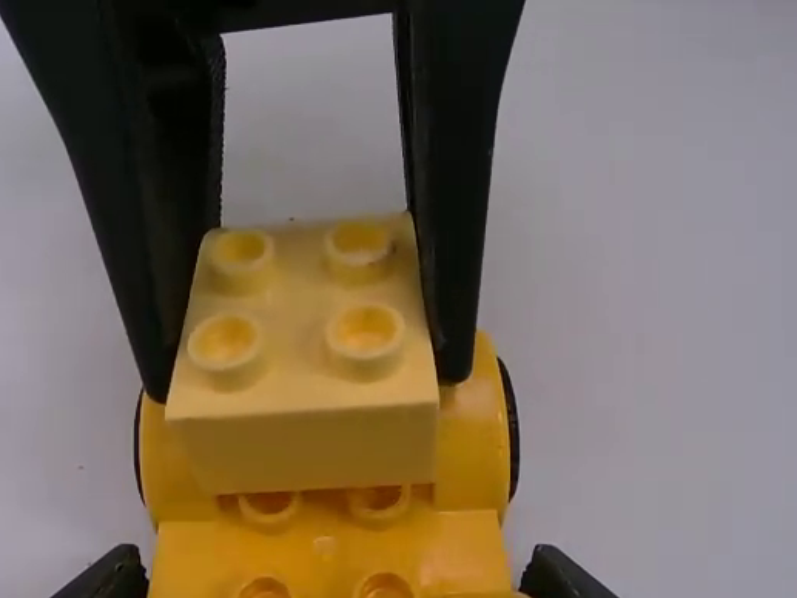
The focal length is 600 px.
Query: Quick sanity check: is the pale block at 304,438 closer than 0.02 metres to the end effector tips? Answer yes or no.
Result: No
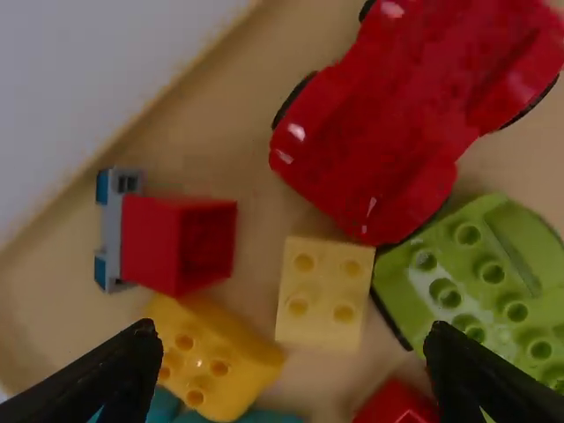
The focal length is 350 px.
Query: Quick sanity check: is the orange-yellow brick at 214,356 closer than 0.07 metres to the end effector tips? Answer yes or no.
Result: Yes
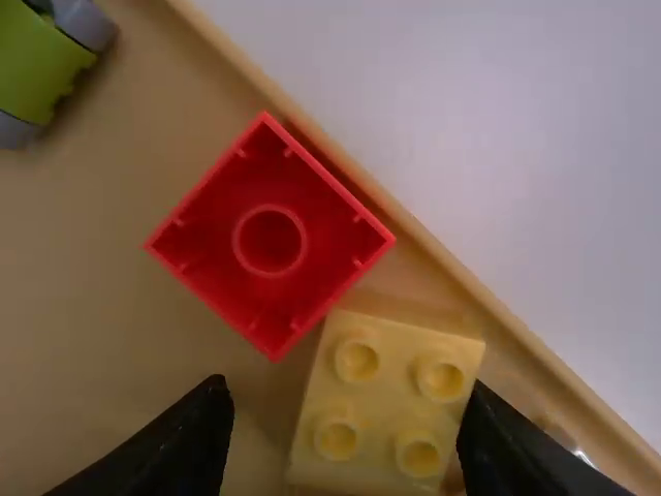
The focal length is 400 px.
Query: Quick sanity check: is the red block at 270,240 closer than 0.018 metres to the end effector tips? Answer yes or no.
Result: No
